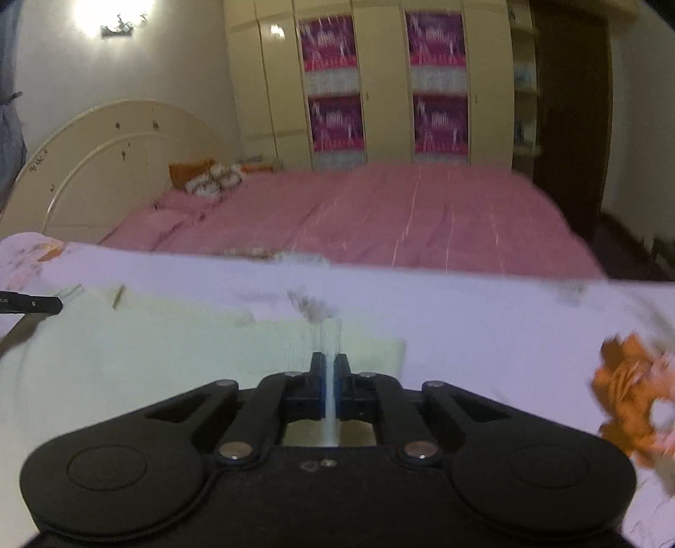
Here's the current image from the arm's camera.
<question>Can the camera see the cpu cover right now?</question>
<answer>no</answer>
<question>how far away is the spot at pixel (323, 167) from the camera in this shot
Use millimetres. A rough figure will do.</question>
<answer>That's 2192 mm.</answer>
<question>Locate a pink cover and estimate the distance from the camera (millimetres).</question>
<answer>(401, 210), 1002 mm</answer>
<question>Estimate how far from the lens the spot at pixel (335, 39) is. Use millimetres. A rough figure will do.</question>
<answer>Estimated at 1562 mm.</answer>
<question>Locate a cream headboard and estimate the distance from the camera (millimetres).</question>
<answer>(105, 168), 1039 mm</answer>
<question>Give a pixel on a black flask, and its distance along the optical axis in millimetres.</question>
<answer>I'd need a view that shows the black flask, and this one doesn't.</answer>
